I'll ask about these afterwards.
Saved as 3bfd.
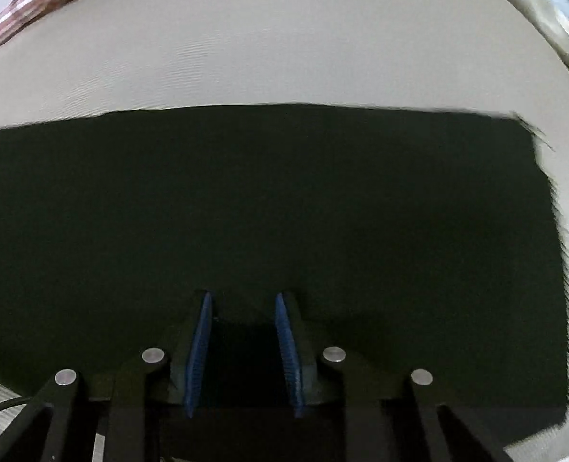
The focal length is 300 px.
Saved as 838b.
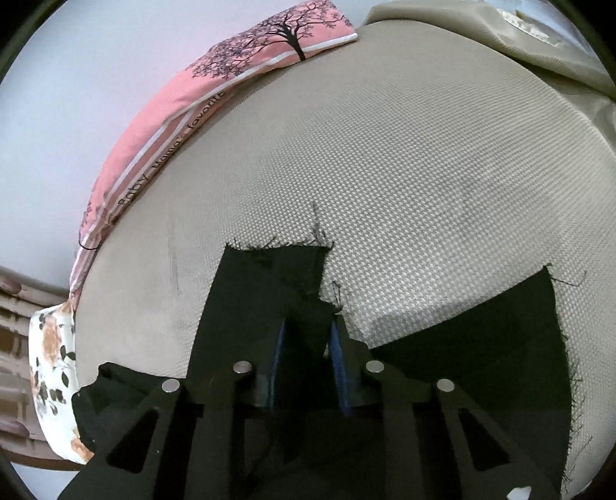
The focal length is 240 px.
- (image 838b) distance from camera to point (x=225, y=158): 25.7 cm.
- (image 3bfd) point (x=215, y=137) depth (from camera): 15.6 cm.
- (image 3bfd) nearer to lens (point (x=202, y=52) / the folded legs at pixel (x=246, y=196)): The folded legs at pixel (x=246, y=196).
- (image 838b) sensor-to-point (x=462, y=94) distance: 14.7 cm.
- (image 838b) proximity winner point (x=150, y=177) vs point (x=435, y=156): Point (x=435, y=156).
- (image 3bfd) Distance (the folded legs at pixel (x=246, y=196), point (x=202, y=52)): 13.3 cm.
